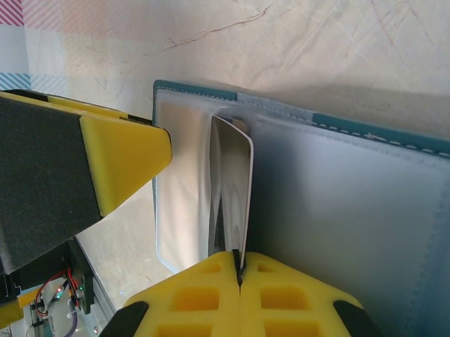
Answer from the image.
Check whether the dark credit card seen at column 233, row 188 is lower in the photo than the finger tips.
no
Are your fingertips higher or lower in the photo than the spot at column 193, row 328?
higher
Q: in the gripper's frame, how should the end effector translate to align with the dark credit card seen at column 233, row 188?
0.2 cm to the left; 1.6 cm up
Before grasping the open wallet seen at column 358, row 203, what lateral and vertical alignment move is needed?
3.0 cm to the right; 2.9 cm up
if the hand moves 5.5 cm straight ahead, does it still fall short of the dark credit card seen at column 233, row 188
no
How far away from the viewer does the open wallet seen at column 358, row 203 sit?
7.6 cm
